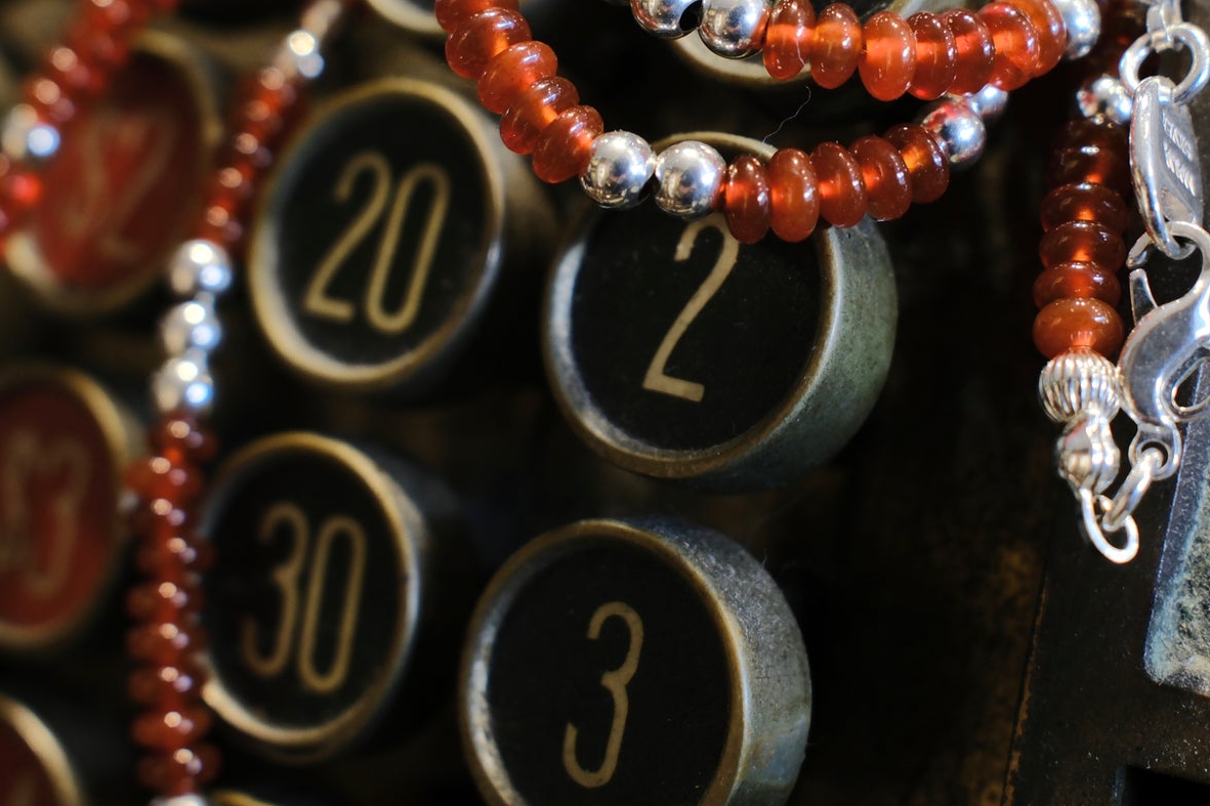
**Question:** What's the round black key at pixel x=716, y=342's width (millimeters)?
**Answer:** 23 mm

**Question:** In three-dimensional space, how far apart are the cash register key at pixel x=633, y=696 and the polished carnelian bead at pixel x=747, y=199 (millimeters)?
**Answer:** 33 mm

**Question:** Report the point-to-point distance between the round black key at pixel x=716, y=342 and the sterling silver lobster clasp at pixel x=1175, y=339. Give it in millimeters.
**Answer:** 31 mm

